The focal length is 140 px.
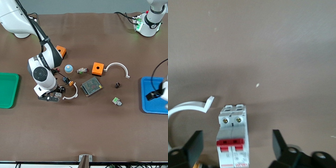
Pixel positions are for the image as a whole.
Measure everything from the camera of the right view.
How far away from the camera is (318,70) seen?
211 mm

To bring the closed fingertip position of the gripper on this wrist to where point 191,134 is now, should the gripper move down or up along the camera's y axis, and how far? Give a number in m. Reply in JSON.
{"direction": "down", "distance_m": 0.025}

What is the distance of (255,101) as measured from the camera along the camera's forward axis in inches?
8.52

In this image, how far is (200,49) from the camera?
199 mm

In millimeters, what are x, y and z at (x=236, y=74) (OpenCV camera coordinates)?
(-24, -14, 208)

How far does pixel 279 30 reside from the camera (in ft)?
0.65

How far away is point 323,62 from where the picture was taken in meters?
0.21

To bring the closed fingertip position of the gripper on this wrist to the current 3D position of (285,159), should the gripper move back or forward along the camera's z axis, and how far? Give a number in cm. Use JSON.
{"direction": "back", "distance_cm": 6.7}

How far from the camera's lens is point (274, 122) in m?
0.22

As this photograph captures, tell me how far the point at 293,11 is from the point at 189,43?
158 millimetres

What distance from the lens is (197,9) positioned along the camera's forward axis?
7.43 inches

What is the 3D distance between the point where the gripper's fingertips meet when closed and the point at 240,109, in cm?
4.3

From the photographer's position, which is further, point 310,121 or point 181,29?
point 310,121

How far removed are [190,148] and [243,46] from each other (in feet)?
0.48

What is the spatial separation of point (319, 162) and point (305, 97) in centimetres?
13.4

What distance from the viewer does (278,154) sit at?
121 millimetres

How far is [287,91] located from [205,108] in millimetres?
128

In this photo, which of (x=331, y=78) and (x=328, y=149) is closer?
(x=331, y=78)

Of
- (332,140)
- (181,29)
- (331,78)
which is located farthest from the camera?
(332,140)

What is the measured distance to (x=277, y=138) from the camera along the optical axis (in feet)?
0.43

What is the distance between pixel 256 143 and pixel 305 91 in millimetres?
119

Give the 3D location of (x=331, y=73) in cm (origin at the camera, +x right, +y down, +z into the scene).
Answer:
(12.2, -1.6, 21.2)

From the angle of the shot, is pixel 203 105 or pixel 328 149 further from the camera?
pixel 328 149

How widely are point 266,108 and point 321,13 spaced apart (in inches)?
6.33

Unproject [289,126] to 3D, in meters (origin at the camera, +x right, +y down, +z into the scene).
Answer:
(0.062, 0.071, 0.227)

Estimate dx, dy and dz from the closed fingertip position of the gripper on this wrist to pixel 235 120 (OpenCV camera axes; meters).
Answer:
(-0.004, -0.013, 0.012)

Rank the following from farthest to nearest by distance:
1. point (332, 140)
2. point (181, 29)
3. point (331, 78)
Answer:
point (332, 140)
point (331, 78)
point (181, 29)
